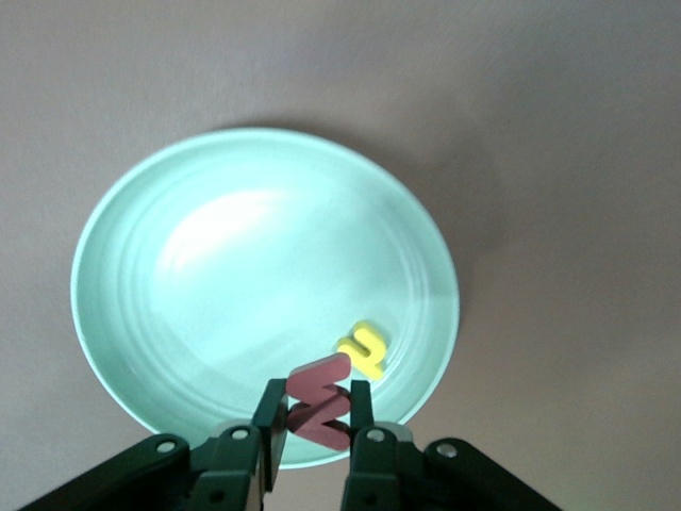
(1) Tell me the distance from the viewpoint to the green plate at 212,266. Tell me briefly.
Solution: Looks like 8.9 inches.
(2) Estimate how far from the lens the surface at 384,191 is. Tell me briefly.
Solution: Approximately 7.7 inches.
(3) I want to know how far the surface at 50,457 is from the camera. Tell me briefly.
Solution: Roughly 11.0 inches.
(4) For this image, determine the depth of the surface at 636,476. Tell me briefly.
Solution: Close to 11.8 inches.
